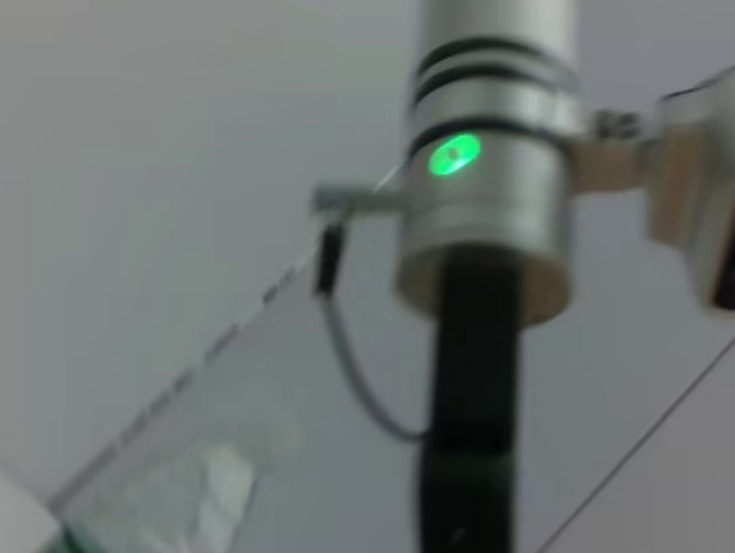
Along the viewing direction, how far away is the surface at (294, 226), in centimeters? 105.7
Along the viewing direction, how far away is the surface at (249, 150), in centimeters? 100.6
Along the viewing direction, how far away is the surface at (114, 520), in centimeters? 48.3
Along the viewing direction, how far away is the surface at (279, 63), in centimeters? 99.4
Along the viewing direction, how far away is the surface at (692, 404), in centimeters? 77.0
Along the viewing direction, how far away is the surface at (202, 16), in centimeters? 94.5
